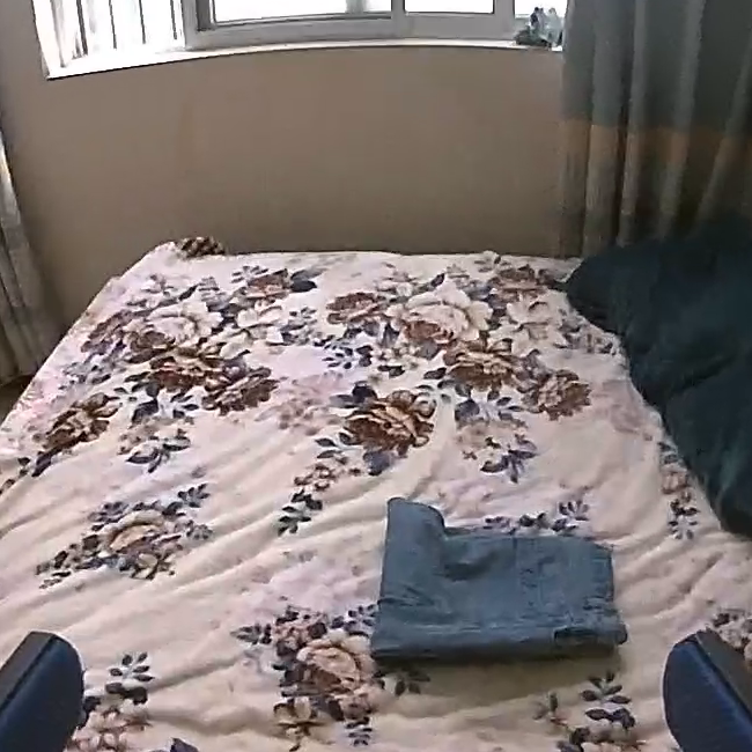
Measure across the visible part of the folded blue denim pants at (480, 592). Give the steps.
Physical size ≈ 31.1 cm
Opposite edges: (380, 580), (618, 610)
Apparent size = √((618 - 380)² + (610 - 580)²) = 240 px
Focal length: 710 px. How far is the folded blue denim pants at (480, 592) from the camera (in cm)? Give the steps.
Distance = focal length × physical size / apparent size = 710 × 31.1 / 240 = 92.0 cm
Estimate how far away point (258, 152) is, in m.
1.849
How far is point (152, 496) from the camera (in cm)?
107.8
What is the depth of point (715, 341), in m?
1.129
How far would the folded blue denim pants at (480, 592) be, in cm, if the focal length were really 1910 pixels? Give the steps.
Distance = focal length × physical size / apparent size = 1910 × 31.1 / 240 = 247.5 cm
